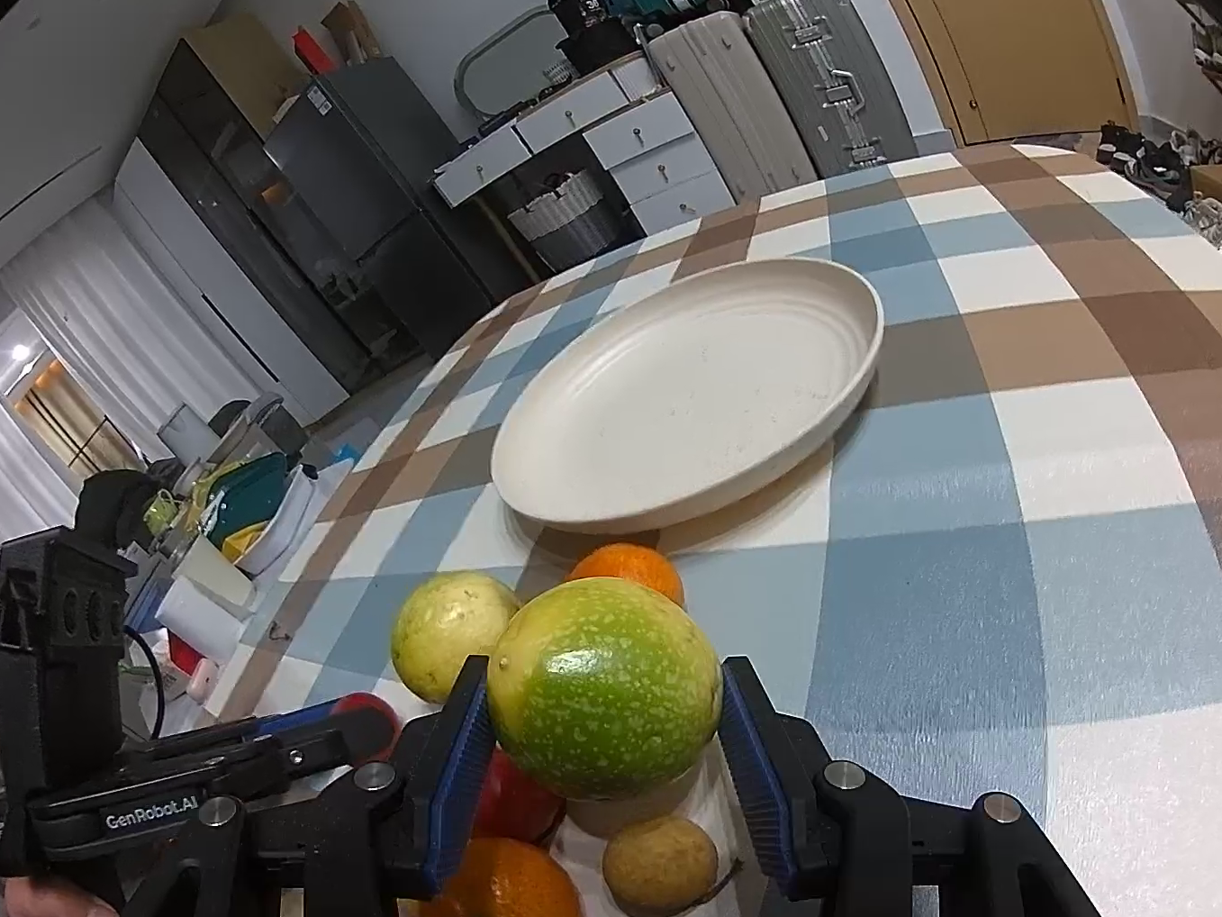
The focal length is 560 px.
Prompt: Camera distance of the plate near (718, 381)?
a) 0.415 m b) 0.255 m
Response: b) 0.255 m

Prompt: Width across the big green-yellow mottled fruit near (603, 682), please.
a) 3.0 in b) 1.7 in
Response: b) 1.7 in

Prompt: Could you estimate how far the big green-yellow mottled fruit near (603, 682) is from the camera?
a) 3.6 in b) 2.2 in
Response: a) 3.6 in

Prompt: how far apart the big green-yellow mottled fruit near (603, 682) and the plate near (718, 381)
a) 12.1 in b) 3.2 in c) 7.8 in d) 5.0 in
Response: c) 7.8 in

